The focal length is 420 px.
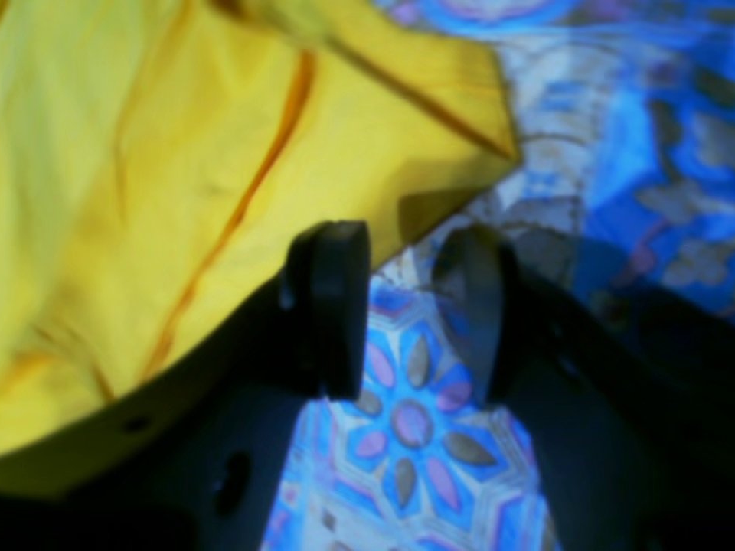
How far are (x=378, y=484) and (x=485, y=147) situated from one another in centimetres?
12.4

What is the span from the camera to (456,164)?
13.8 cm

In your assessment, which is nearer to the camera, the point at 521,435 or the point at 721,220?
the point at 721,220

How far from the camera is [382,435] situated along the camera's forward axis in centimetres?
15.2

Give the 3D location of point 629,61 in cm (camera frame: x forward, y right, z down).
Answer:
(11.1, 7.4, -6.1)

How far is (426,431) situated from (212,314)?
99 millimetres

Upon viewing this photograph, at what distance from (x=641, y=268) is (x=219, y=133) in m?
0.166

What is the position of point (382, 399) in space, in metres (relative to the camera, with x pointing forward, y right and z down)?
(0.153, 0.006, 0.045)

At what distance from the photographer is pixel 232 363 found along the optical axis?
0.071 m

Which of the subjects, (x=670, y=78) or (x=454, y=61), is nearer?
(x=670, y=78)

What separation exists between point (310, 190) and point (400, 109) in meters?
0.046

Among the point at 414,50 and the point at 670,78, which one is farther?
the point at 414,50

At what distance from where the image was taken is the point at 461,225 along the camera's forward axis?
13.7 centimetres

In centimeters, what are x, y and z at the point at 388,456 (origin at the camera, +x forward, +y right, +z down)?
(15.0, 0.8, 6.5)

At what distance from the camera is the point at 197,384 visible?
67 millimetres

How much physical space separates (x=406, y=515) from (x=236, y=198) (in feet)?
0.441

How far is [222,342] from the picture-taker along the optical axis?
0.252 ft

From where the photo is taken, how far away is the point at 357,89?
0.522 ft

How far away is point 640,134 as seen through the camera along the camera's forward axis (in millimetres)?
109

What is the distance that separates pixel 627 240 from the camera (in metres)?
0.110

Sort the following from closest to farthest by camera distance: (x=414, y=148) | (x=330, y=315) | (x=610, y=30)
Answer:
1. (x=330, y=315)
2. (x=610, y=30)
3. (x=414, y=148)

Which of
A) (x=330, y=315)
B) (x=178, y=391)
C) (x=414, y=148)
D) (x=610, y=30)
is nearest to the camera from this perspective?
(x=178, y=391)
